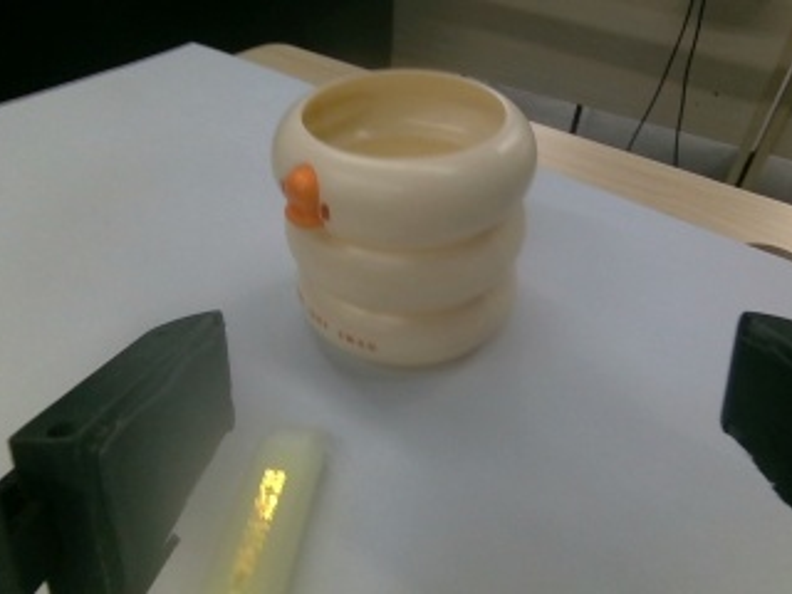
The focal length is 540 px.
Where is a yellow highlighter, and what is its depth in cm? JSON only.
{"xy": [256, 563], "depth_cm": 17.2}
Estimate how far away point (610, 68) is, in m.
1.333
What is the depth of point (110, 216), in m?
0.319
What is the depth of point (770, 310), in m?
0.267
